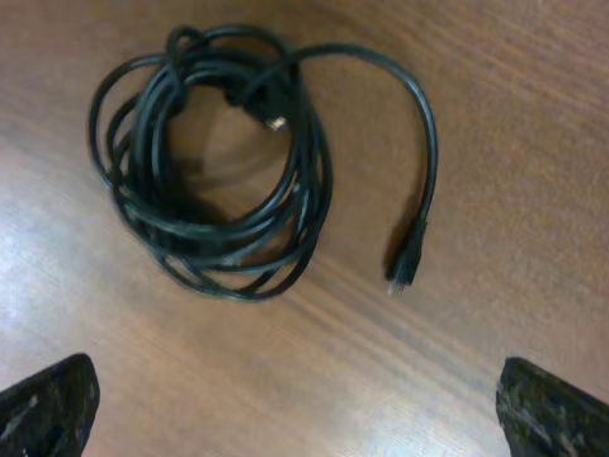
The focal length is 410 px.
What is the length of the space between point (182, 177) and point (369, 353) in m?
0.158

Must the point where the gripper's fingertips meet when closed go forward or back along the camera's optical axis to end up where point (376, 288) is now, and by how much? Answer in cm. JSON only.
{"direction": "forward", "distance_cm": 15.1}

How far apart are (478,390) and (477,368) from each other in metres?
0.013

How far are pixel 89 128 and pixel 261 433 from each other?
0.221m

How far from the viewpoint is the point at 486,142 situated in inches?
9.31

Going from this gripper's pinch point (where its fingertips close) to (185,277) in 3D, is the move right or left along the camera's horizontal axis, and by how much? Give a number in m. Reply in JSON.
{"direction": "left", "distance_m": 0.072}

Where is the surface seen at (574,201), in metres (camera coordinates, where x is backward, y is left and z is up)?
(-0.233, -0.152, 0.015)

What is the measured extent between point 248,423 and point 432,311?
134 mm

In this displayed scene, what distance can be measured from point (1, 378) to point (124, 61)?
229mm

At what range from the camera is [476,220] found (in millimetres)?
239

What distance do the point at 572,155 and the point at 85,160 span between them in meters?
0.294

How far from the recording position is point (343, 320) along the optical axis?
0.817 ft

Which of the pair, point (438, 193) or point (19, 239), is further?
point (19, 239)

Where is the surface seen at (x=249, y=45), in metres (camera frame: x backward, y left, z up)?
(-0.246, 0.033, 0.110)

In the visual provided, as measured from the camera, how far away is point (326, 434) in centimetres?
25.3

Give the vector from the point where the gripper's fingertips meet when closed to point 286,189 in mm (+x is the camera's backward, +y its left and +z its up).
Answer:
(-132, 9, 56)

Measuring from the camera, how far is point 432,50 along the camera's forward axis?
23.8cm

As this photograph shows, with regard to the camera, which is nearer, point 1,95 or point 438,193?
point 438,193

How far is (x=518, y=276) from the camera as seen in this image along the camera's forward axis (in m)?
0.237

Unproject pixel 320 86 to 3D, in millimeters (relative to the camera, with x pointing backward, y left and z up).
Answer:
(-245, -10, 84)

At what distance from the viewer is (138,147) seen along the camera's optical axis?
23.9 centimetres

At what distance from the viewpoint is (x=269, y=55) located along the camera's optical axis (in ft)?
0.803

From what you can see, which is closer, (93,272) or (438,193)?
(438,193)

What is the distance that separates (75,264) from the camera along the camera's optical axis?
0.267m

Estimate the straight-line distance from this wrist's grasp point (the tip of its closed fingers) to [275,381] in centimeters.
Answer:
17.2
